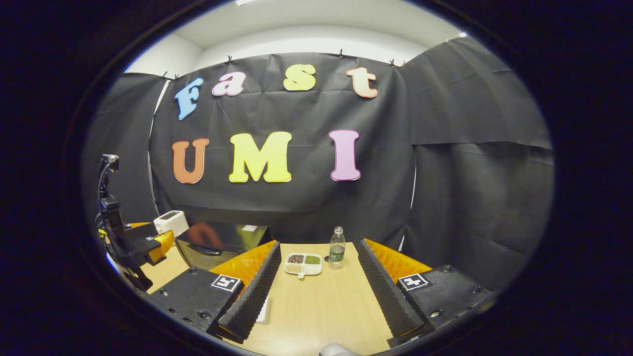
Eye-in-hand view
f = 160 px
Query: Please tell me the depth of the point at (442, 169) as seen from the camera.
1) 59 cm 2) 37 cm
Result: 1) 59 cm
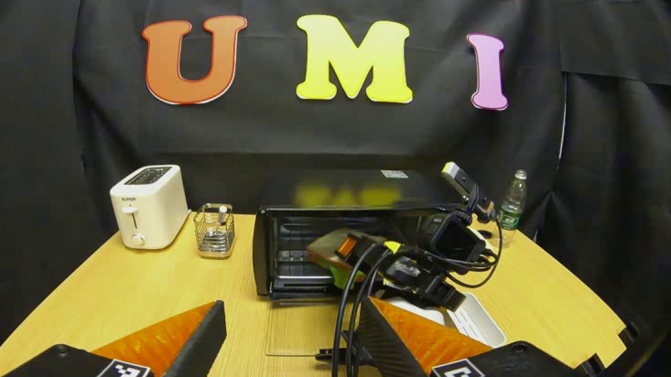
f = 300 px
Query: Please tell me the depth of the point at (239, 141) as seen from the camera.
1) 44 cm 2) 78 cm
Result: 2) 78 cm
